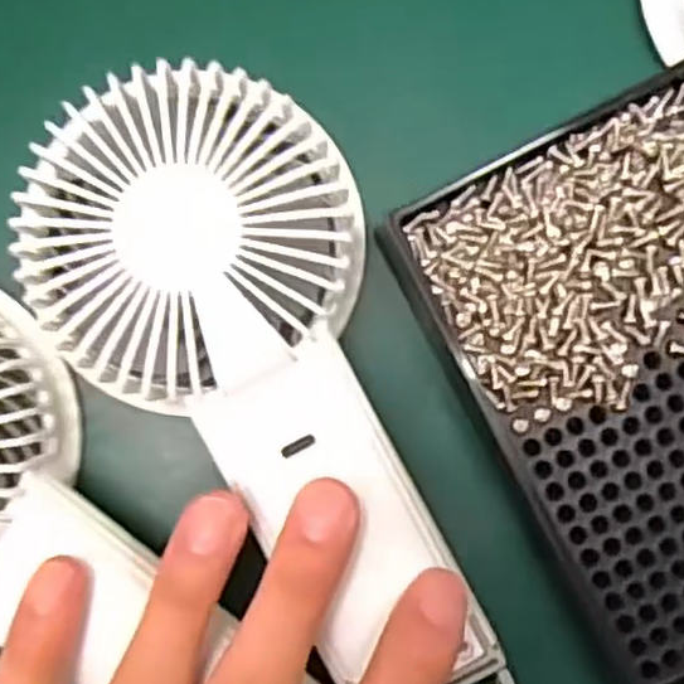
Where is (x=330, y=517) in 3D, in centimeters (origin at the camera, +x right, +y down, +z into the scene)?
(-0.3, 3.9, 19.3)

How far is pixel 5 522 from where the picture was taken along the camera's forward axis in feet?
0.637

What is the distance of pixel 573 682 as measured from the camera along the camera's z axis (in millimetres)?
240

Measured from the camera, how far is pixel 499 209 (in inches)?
8.72

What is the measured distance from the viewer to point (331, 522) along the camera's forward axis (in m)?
0.191

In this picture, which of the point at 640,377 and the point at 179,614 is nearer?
the point at 179,614

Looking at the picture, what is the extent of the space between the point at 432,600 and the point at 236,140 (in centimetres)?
11.3

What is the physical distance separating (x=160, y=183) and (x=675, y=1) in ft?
0.465

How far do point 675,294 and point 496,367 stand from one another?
4.8 centimetres

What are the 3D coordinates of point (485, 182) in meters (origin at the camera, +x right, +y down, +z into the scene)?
(0.036, -0.040, 0.222)

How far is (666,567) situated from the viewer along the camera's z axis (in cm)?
22.1

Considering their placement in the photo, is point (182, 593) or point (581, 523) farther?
point (581, 523)

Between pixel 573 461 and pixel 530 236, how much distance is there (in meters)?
0.057

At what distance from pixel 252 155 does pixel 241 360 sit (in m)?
0.047

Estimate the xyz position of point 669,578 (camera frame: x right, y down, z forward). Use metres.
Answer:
(0.080, 0.058, 0.221)

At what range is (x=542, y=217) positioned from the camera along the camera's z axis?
0.727 feet

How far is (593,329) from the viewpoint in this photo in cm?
22.2

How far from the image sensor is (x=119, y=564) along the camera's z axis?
205 mm

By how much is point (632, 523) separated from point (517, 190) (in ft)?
0.286

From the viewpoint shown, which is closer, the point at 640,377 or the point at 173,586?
the point at 173,586

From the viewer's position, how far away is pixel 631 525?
0.221m
